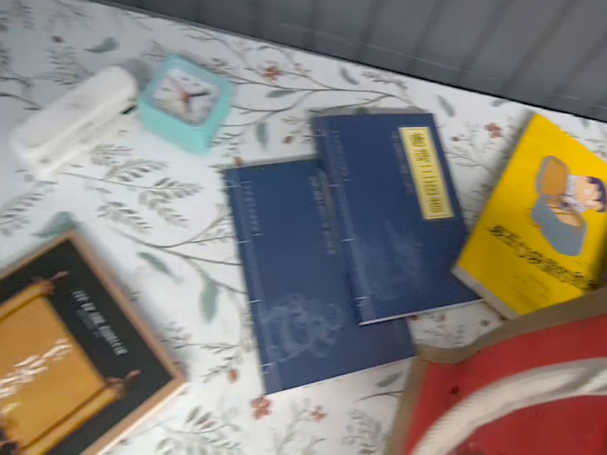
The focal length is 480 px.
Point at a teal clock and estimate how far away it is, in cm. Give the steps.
Location: (186, 102)
Edge pixels: (145, 84), (222, 123)
Span in pixels = √((222 − 145)² + (123 − 84)²) = 86 px
Actual span ≈ 6.9 cm
Distance = focal length × actual span / span in pixels = 480 × 6.9 / 86 = 38.5 cm
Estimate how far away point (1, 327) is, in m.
0.336
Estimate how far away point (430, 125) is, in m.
0.472
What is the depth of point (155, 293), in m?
0.381
